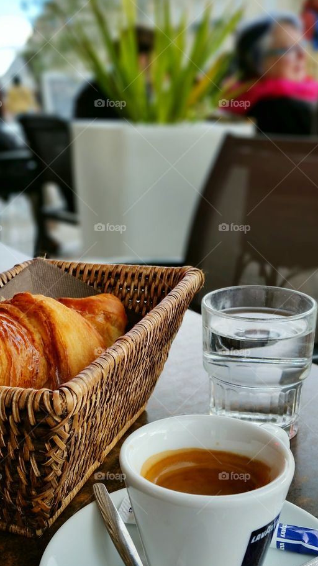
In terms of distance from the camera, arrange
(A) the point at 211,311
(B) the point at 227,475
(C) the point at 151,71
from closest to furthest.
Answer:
(B) the point at 227,475 < (A) the point at 211,311 < (C) the point at 151,71

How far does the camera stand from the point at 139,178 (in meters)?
2.51

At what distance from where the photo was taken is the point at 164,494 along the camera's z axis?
14.5 inches

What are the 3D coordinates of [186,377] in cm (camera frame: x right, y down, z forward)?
(3, 11, 75)

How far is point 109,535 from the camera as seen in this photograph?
17.6 inches

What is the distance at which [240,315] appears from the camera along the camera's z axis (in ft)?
2.07

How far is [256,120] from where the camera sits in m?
2.85

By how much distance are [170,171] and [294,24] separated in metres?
1.19

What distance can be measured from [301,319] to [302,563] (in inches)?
8.9

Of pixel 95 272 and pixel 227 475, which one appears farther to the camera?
pixel 95 272

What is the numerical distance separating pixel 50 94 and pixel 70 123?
6.51 ft

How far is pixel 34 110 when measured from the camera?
5358 millimetres

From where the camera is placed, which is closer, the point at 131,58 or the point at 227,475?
the point at 227,475

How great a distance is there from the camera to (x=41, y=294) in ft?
2.36

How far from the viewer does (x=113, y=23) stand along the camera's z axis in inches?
189

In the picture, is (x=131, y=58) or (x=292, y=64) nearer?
(x=131, y=58)

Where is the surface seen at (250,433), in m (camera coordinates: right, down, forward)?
(0.06, 0.10, 0.44)

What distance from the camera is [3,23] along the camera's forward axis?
17.0ft

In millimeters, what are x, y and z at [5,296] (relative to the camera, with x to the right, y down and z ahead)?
(-157, 14, 675)

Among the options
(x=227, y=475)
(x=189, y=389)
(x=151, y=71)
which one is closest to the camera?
(x=227, y=475)

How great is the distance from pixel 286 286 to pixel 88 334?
714mm

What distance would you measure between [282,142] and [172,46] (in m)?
1.19

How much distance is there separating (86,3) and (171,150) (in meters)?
2.56
